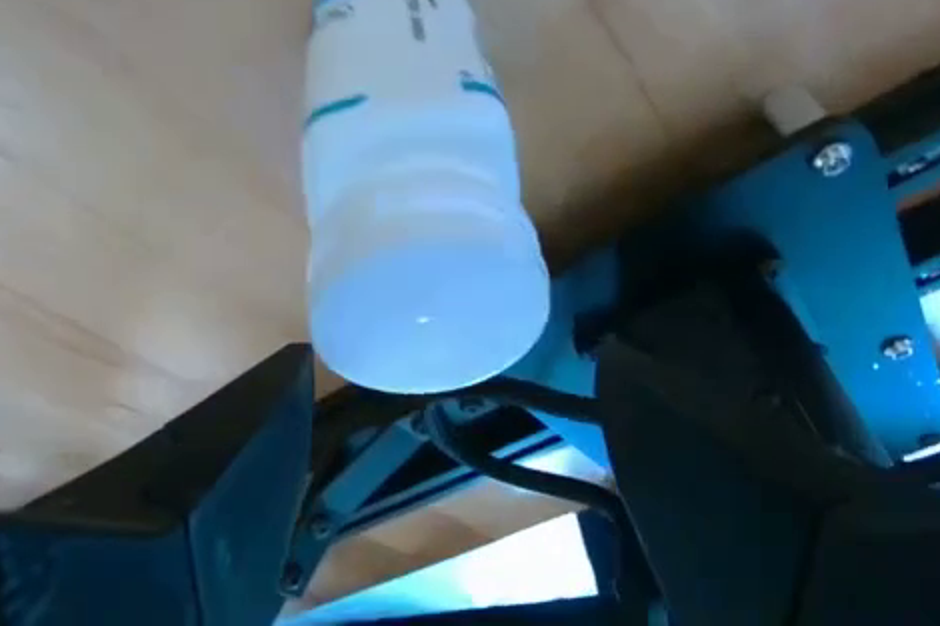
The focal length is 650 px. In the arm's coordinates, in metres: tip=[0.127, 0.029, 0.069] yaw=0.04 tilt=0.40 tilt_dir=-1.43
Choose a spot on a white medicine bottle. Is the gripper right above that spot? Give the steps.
White medicine bottle: pixel (413, 187)
Spot straight below the gripper: (466, 368)
Error right in the image ≈ -0.009 m
Error up in the image ≈ 0.028 m
Image right, in the arm's axes = (cos(yaw), sin(yaw)) = (cos(0.04), sin(0.04)) = (0.999, 0.040)
Image up, in the arm's axes = (-sin(yaw), cos(yaw)) = (-0.040, 0.999)
Move = error right * image right + error up * image up = -0.009 * (0.999, 0.040) + 0.028 * (-0.040, 0.999) = (-0.010, 0.028) m
New position = tip + move = (0.127, 0.029) + (-0.010, 0.028) = (0.117, 0.057) m
Length of the move = sqrt((-0.010)^2 + 0.028^2) = 0.030 m
Lined up (within 0.02 m)? 0.030 >= 0.02, so no
